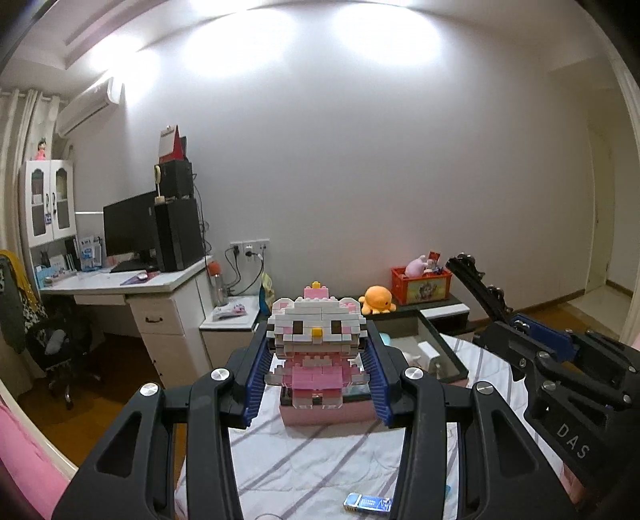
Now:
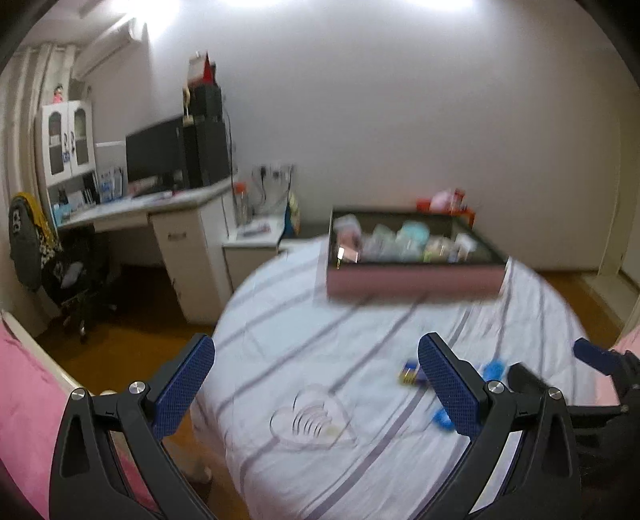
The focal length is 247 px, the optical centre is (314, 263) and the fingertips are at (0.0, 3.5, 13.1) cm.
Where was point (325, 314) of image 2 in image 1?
[280, 444]
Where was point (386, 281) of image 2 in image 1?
[338, 414]
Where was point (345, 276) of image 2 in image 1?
[297, 411]
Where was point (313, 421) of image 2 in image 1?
out of view
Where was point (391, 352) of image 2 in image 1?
[339, 483]
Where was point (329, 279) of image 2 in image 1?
[282, 413]
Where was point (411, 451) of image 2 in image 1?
out of view
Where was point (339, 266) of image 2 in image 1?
[289, 405]
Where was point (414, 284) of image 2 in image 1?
[366, 413]
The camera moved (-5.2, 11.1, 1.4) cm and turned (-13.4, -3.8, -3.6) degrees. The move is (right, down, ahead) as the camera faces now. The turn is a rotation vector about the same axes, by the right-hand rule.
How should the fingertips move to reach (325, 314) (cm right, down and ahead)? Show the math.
Same point in image 1: (280, 444)
Lens distortion: too large to triangulate
Depth ≈ 29.6 cm
Right of the camera = (x - centre x) * depth / focal length = (325 - 314) * 29.6 / 247 = 1.3 cm
Down from the camera = (y - centre y) * depth / focal length = (314 - 263) * 29.6 / 247 = 6.1 cm
Offset = (right, down, depth) - fingertips = (1.3, 6.1, 29.6) - (0.0, 3.5, 13.1) = (1.3, 2.6, 16.5) cm
If I closed now, would that point be between the fingertips? no
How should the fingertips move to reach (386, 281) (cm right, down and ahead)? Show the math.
Same point in image 1: (338, 414)
Lens distortion: too large to triangulate
Depth ≈ 31.4 cm
Right of the camera ≈ 9.5 cm
Down from the camera ≈ 2.4 cm
Offset = (right, down, depth) - fingertips = (9.5, 2.4, 31.4) - (0.0, 3.5, 13.1) = (9.5, -1.1, 18.3) cm
If I closed now, would that point be between the fingertips? no
